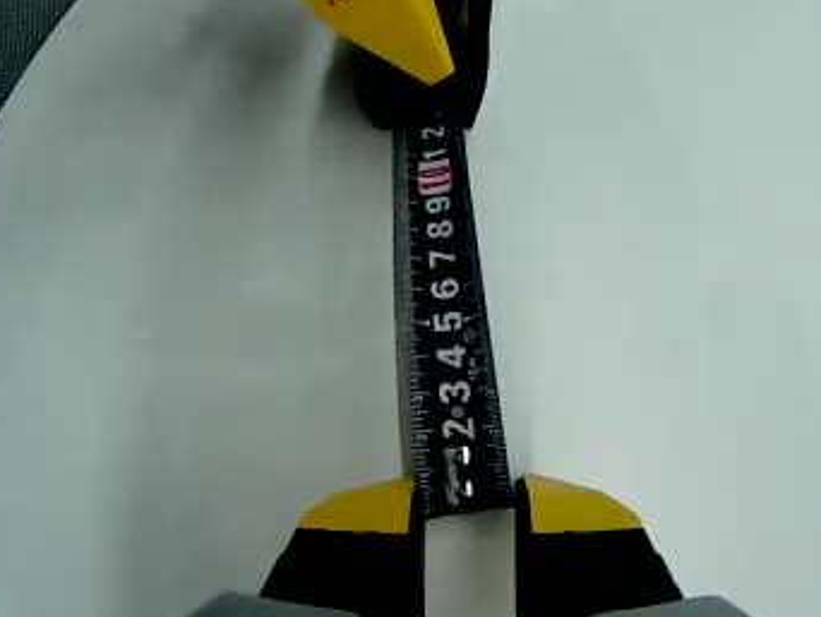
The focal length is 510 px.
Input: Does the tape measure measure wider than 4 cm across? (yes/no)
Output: no
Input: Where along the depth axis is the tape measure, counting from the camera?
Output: 12 cm
